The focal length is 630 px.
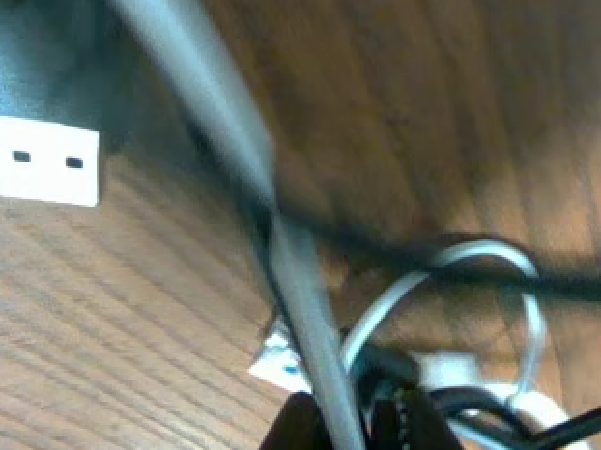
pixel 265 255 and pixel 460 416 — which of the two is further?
pixel 460 416

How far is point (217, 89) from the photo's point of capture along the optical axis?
87mm

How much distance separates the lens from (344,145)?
3.98 inches

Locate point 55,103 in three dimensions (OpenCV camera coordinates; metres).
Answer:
(-0.030, -0.015, 0.081)

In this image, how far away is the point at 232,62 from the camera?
8.6 centimetres

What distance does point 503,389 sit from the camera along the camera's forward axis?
0.566 feet

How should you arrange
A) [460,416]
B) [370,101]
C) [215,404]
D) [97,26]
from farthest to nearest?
[460,416], [215,404], [370,101], [97,26]

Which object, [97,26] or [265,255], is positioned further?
[265,255]

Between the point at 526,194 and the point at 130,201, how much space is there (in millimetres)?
78

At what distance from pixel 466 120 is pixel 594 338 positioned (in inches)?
4.07

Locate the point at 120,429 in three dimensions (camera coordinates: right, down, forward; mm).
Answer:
(-34, 39, 123)

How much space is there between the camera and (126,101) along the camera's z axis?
84 millimetres

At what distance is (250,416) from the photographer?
13.6 centimetres

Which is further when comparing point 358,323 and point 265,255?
point 358,323

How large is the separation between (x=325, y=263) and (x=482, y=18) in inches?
1.99

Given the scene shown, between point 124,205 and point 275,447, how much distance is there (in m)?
0.04

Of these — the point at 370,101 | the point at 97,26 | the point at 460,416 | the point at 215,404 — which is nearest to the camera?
the point at 97,26

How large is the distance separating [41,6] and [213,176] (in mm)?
33

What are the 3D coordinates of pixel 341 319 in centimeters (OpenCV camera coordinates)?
(0.8, 1.9, 12.8)

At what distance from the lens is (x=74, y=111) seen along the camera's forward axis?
0.08m

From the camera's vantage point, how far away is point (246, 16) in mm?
82

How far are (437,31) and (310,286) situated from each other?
5.1 centimetres

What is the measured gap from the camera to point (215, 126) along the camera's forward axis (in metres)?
0.09
